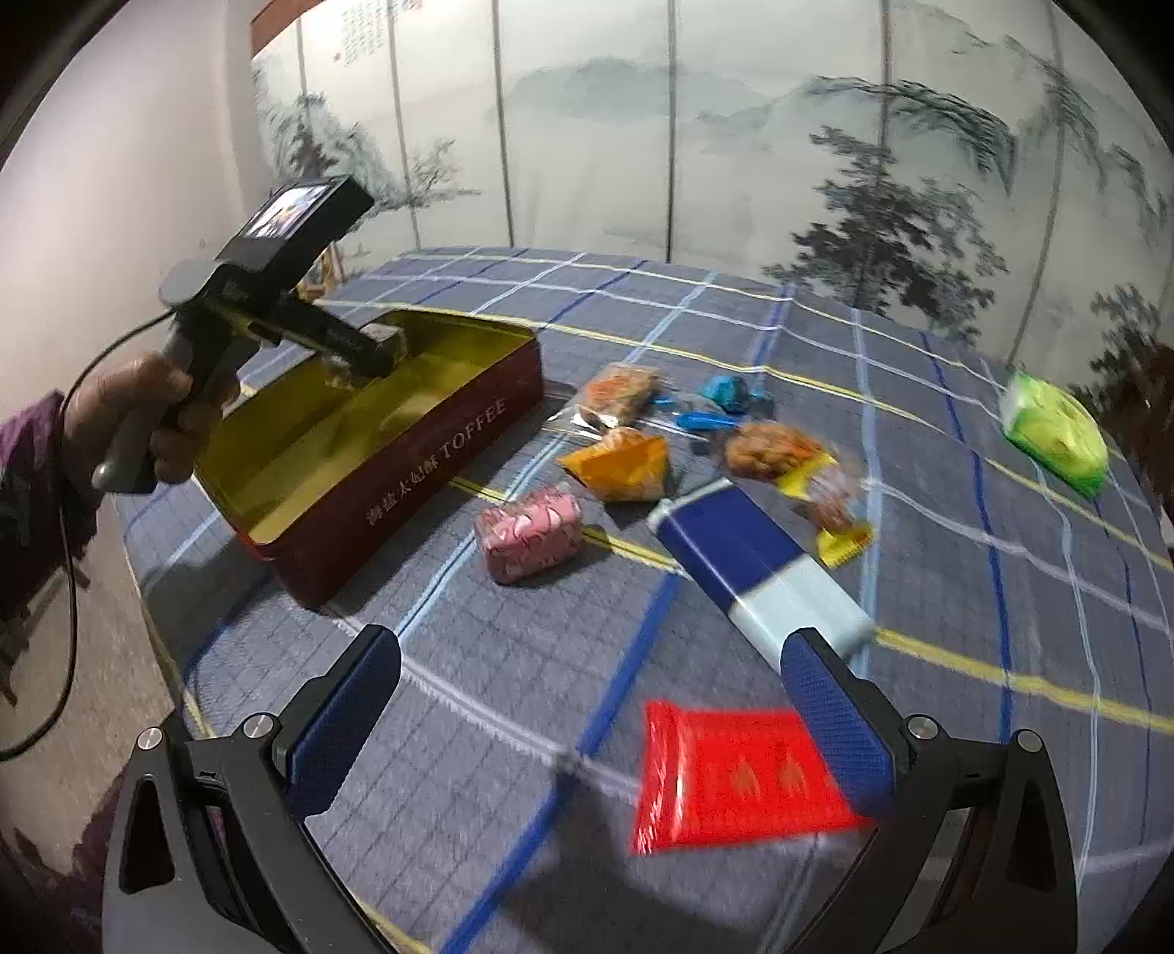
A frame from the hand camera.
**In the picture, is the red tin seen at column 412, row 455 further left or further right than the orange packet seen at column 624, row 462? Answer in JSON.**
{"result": "left"}

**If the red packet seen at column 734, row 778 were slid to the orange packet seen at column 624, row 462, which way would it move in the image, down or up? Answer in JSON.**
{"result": "up"}

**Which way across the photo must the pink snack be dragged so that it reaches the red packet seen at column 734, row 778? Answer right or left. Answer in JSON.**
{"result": "right"}

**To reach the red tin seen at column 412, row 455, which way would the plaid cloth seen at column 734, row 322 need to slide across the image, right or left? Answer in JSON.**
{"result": "left"}

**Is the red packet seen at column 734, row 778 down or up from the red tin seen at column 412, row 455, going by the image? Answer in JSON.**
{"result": "down"}

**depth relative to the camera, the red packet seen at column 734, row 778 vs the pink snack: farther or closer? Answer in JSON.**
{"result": "closer"}

